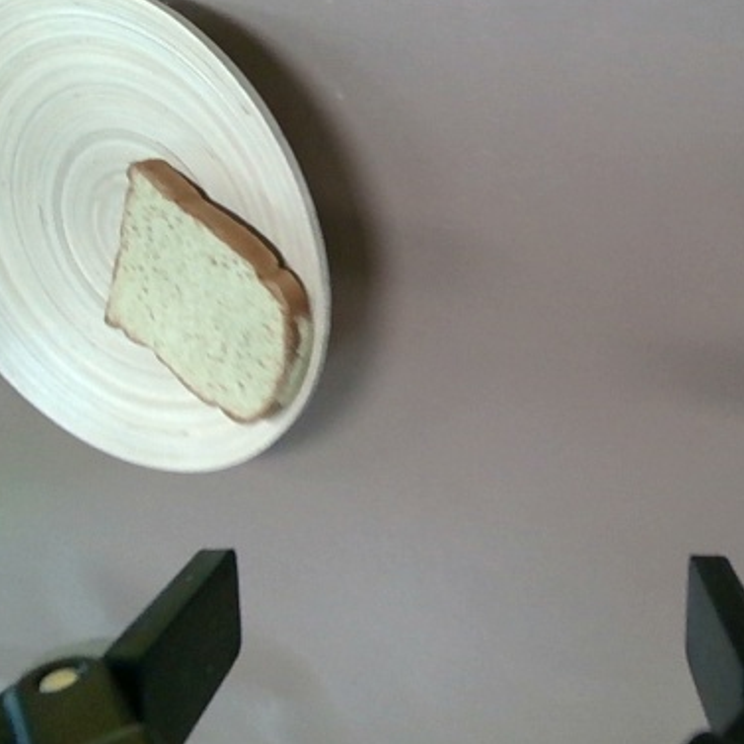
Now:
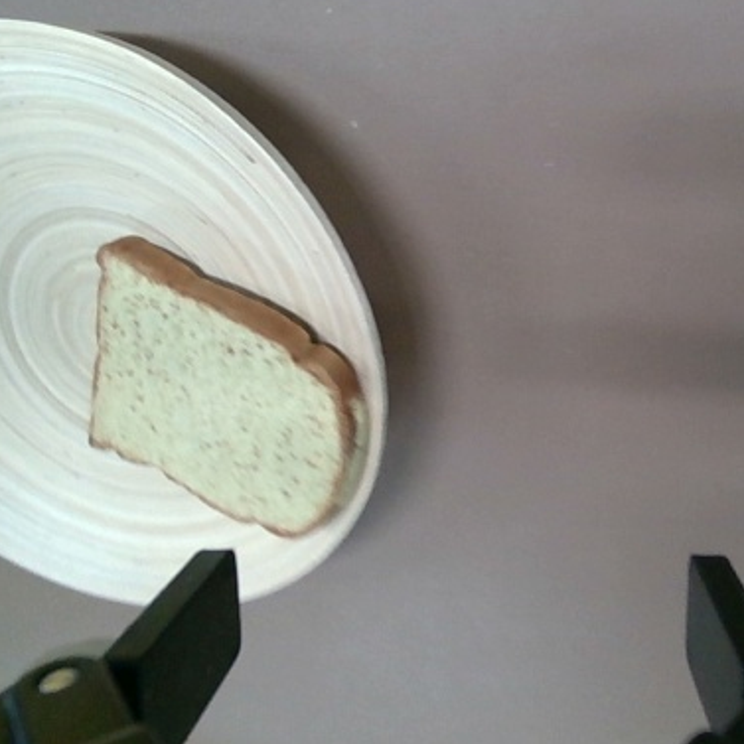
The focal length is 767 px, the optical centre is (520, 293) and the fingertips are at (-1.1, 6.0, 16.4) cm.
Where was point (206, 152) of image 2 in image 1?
[216, 101]
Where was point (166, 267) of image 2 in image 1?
[177, 187]
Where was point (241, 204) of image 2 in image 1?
[239, 146]
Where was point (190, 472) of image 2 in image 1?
[174, 356]
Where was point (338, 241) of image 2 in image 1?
[304, 188]
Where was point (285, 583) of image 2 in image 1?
[235, 462]
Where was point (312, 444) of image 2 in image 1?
[264, 347]
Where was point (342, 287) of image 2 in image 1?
[303, 225]
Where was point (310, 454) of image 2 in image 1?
[262, 356]
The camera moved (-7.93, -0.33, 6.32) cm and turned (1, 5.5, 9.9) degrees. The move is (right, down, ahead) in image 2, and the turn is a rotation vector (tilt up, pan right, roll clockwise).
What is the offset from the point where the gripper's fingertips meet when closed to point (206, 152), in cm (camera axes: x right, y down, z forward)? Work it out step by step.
Same point in image 1: (216, 101)
Lens distortion: small
Corrected for the turn = (216, 101) rotated by (-1, -5.5, -9.9) degrees = (100, 170)
Parallax in x = 100 − 206 = -106 px
Pixels from centre = 100 − 520 = -420 px
Depth = (focal length × move right − pixels from centre × move ahead) / parallax = (767 × (-7.93) − (-420) × 6.32) / (-106) = (-6082.31 − (-2654.4)) / (-106) = -3427.91 / (-106) = 32.3 cm
Right of the camera = (x − centre x) × depth / focal length = (206 − 520) × 32.3 / 767 = -13.2 cm
Down from the camera = (y − centre y) × depth / focal length = (152 − 293) × 32.3 / 767 = -5.9 cm
From the fingertips = (right, down, depth) − fingertips = (-13.2, -5.9, 32.3) − (-1.1, 6.0, 16.4) = (-12.1, -11.9, 15.9) cm
Between the fingers? no
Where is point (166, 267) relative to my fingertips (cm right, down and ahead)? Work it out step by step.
Same point in image 1: (177, 187)
Lens distortion: small
Corrected for the turn = (177, 187) rotated by (-1, -5.5, -9.9) degrees = (72, 266)
Parallax in x = 72 − 166 = -94 px
Pixels from centre = 72 − 520 = -448 px
Depth = (focal length × move right − pixels from centre × move ahead) / parallax = (767 × (-7.93) − (-448) × 6.32) / (-94) = (-6082.31 − (-2831.36)) / (-94) = -3250.95 / (-94) = 34.6 cm
Right of the camera = (x − centre x) × depth / focal length = (166 − 520) × 34.6 / 767 = -16.0 cm
Down from the camera = (y − centre y) × depth / focal length = (267 − 293) × 34.6 / 767 = -1.2 cm
From the fingertips = (right, down, depth) − fingertips = (-16.0, -1.2, 34.6) − (-1.1, 6.0, 16.4) = (-14.9, -7.2, 18.2) cm
Between the fingers? no
